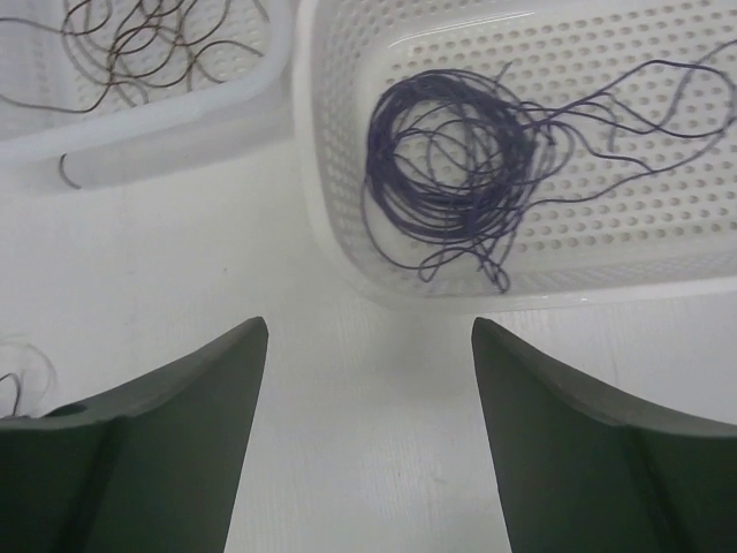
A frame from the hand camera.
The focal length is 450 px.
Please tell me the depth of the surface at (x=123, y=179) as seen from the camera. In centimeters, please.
about 38.1 cm
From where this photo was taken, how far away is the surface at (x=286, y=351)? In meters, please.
about 0.353 m
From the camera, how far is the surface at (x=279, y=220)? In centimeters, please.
about 35.8 cm
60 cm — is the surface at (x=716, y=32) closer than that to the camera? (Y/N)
Y
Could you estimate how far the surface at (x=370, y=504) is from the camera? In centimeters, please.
about 33.8 cm
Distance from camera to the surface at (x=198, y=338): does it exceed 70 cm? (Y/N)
N
